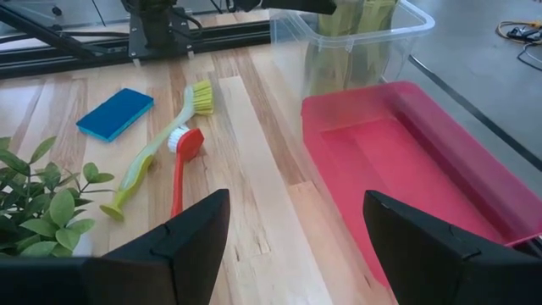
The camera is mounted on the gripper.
the fingertips are the origin. camera axes are x forward, y left, z up. where is the yellow handle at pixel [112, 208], in metres?
(0.219, 0.202, -0.049)
